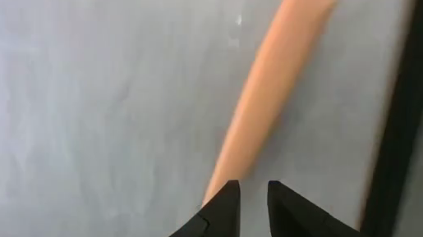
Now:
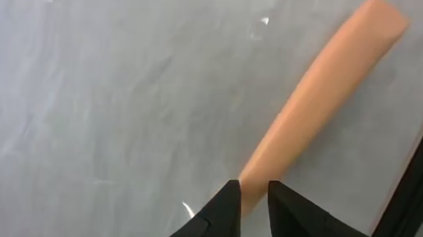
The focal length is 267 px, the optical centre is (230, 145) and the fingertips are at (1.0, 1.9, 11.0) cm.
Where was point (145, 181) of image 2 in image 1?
[134, 196]
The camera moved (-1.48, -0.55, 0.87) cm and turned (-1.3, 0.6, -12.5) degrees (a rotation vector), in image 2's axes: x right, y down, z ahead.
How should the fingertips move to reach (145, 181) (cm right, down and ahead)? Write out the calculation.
Same point in image 1: (134, 196)
Lens distortion: small
Corrected for the turn = (134, 196) rotated by (1.3, -0.6, 12.5) degrees = (123, 168)
Parallax in x = 123 - 145 = -22 px
Pixels from centre = 123 - 230 = -107 px
Depth = (focal length · move right - pixels from centre · move ahead) / parallax = (267 · (-1.48) - (-107) · 0.87) / (-22) = (-395.16 - (-93.09)) / (-22) = -302.07 / (-22) = 13.7 cm
Right of the camera = (x - centre x) · depth / focal length = (145 - 230) · 13.7 / 267 = -4.4 cm
Down from the camera = (y - centre y) · depth / focal length = (181 - 145) · 13.7 / 267 = 1.8 cm
Offset = (right, down, depth) - fingertips = (-4.4, 1.8, 13.7) - (1.0, 1.9, 11.0) = (-5.4, -0.1, 2.7) cm
Is that point where the fingertips would close? no
